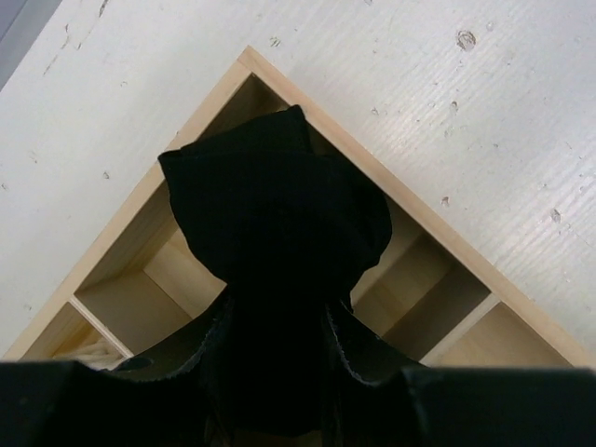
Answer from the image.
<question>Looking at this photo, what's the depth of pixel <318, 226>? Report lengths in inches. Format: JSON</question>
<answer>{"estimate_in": 4.6}</answer>
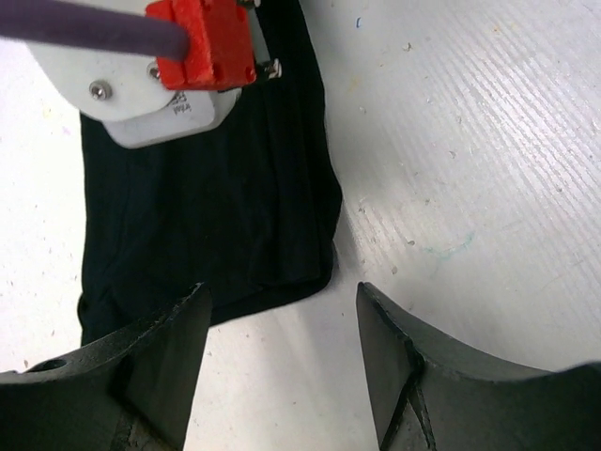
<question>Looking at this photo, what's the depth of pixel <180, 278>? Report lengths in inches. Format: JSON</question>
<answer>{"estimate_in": 8.5}</answer>
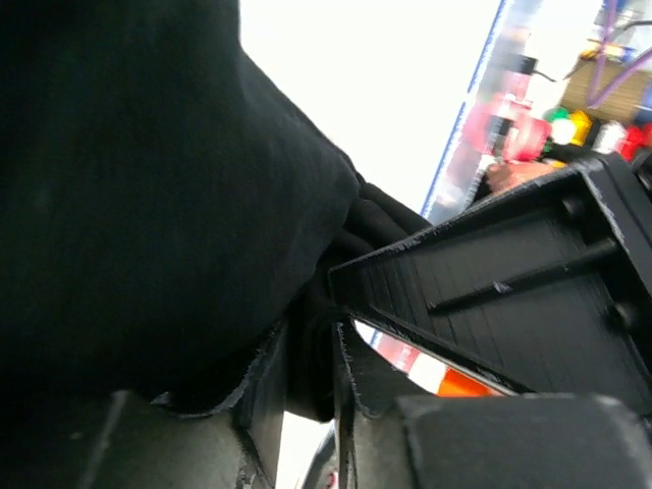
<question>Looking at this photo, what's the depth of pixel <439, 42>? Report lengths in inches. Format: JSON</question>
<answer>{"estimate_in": 8.3}</answer>
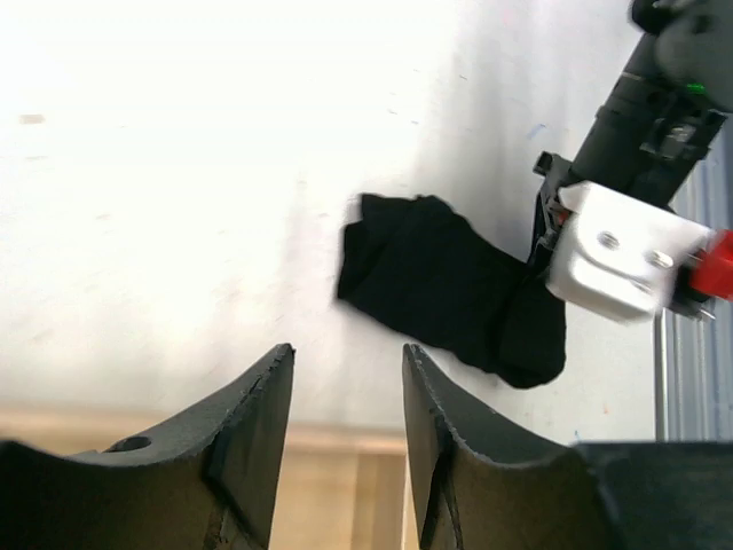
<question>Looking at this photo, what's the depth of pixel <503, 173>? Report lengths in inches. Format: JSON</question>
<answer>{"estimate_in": 14.6}</answer>
